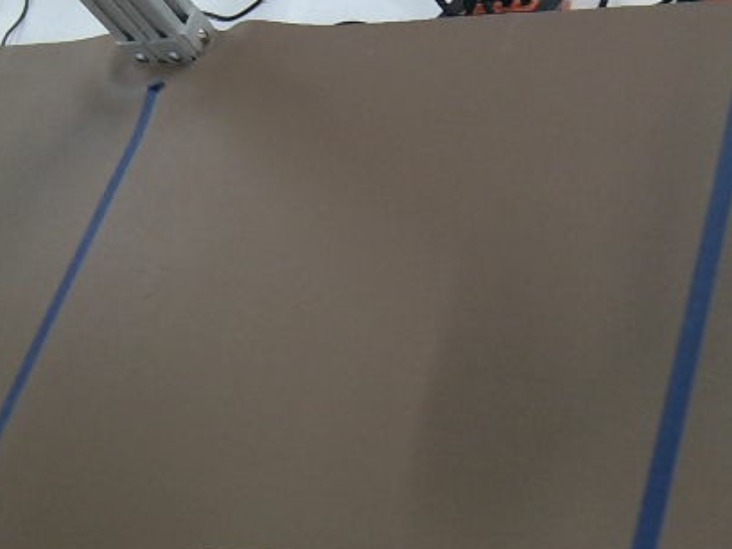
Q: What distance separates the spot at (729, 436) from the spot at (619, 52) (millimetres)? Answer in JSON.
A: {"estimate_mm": 222}
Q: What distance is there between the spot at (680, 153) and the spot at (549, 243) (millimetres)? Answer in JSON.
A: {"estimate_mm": 78}
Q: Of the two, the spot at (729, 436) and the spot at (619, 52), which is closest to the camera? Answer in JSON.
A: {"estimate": "spot at (729, 436)"}
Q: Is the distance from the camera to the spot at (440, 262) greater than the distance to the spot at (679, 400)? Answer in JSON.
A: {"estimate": true}
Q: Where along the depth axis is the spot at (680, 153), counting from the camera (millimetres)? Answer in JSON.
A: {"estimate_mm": 412}
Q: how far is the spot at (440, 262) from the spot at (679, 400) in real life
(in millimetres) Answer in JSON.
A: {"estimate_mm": 140}
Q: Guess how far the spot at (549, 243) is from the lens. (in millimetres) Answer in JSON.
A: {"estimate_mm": 417}
